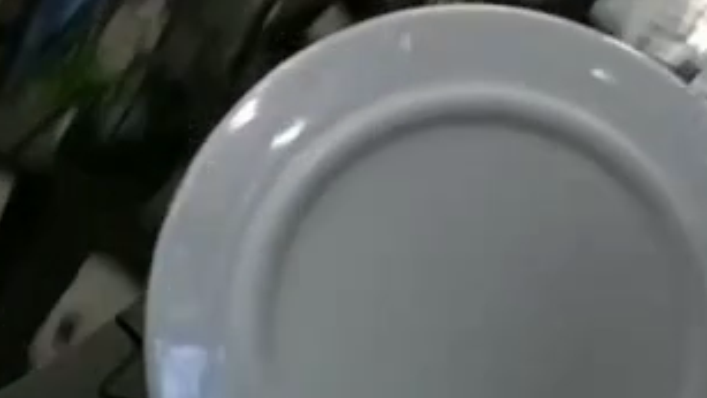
Where along the depth axis is the spot at pixel 282,231, counting from the camera? Give it in millimeters. Reply in plain English.
About 67 millimetres.
Camera distance of the spot at pixel 473,346? Give it in millimeters. Reply in plain English.
It's about 66 millimetres away.
From the camera, how far is the spot at pixel 645,389? Give it in millimeters. Reply in plain English.
About 64 millimetres.
What is the depth value of the spot at pixel 657,385? Give it in millimeters. Reply in plain English.
The spot at pixel 657,385 sits about 64 millimetres away.
